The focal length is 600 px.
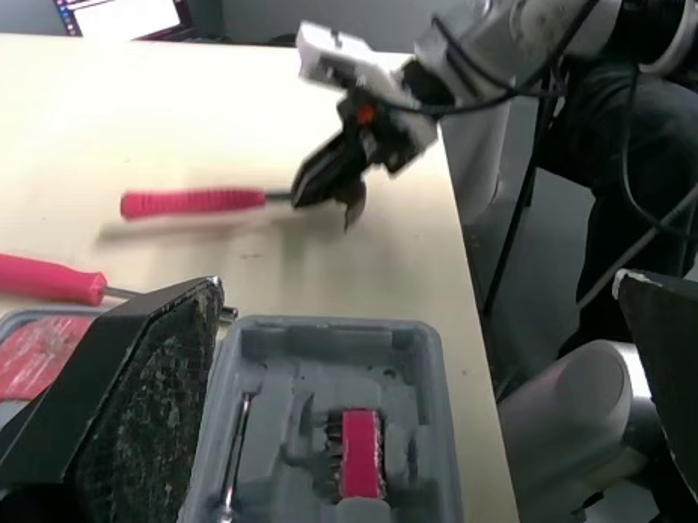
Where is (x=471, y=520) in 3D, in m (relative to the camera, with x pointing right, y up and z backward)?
(0.053, -0.112, -0.259)

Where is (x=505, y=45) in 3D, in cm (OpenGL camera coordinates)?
(9.9, 13.6, -36.4)

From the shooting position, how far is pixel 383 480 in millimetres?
259

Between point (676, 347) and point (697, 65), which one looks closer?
point (676, 347)

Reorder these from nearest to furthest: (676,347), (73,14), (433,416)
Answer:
(676,347) → (433,416) → (73,14)

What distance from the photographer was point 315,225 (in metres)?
0.44

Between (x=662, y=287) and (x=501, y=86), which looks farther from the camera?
(x=501, y=86)

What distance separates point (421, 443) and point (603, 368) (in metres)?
0.18

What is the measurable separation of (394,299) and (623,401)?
0.16 m

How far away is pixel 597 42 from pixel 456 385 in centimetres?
22.7

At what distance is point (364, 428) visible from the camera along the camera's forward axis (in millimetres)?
275

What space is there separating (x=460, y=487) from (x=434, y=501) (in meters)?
0.01

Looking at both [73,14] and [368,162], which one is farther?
[73,14]

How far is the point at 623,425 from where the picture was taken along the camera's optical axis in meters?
0.37

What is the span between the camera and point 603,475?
0.40 metres

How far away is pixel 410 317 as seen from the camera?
361mm

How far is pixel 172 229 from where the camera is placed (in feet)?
1.40

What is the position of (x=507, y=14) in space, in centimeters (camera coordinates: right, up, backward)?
(9.7, 15.1, -35.3)

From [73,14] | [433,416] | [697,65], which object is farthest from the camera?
[73,14]

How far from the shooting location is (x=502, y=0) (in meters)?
0.36

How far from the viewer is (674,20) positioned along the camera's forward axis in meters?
0.34

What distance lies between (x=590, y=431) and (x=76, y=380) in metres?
0.39

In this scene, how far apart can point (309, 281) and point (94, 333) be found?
31.3 centimetres
